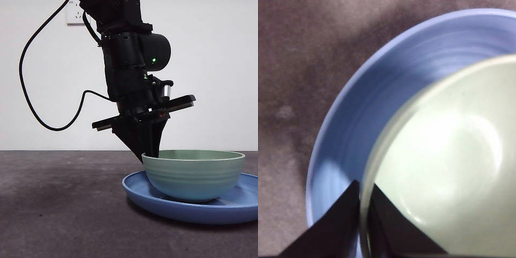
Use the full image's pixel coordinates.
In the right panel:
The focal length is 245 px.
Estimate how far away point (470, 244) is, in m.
0.155
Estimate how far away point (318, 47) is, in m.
0.141
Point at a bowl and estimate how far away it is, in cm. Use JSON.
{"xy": [451, 160], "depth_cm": 16.3}
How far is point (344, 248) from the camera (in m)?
0.079
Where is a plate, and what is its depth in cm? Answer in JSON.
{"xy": [348, 128], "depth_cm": 15.0}
